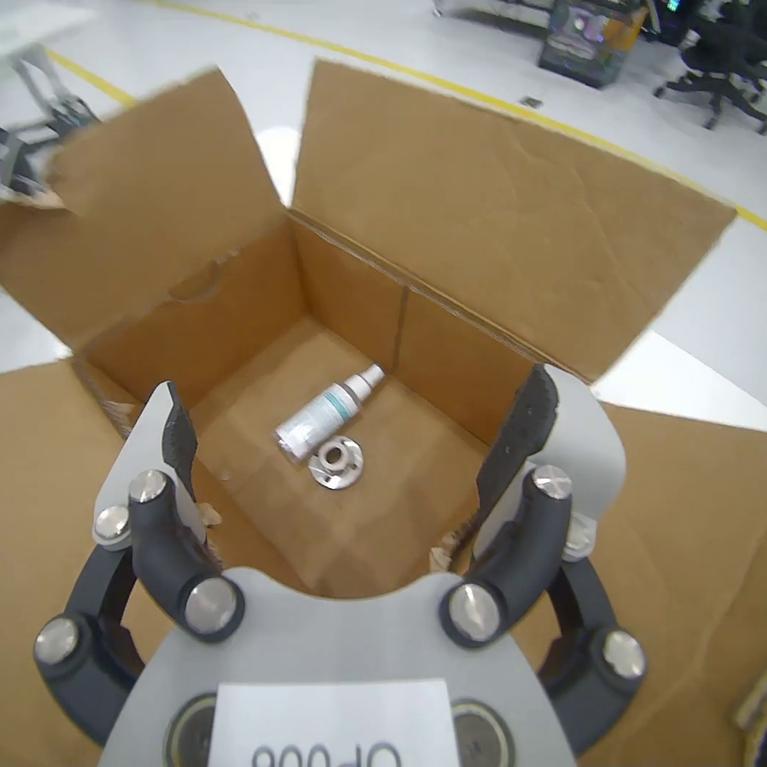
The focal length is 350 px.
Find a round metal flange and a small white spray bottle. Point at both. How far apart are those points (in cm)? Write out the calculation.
Round metal flange: pixel (335, 462), depth ≈ 36.1 cm
Small white spray bottle: pixel (327, 415), depth ≈ 36.0 cm
Gap across the image ≈ 4.9 cm
Depth gap = 36.1 - 36.0 = 0.1 cm
Straight-line distance = √(gap across the image² + depth gap²) = √(4.9² + 0.1²) = 4.9 cm
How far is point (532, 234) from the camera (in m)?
0.214
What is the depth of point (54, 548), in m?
0.178
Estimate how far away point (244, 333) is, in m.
0.394
